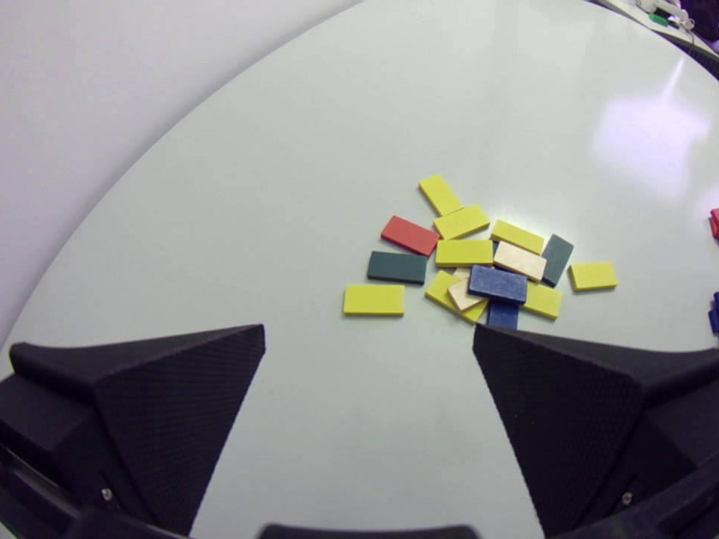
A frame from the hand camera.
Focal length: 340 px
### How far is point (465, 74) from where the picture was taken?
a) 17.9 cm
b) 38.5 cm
b) 38.5 cm

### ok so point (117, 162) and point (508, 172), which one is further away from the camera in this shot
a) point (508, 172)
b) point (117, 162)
b) point (117, 162)

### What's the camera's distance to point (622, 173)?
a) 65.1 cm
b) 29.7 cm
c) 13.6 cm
b) 29.7 cm

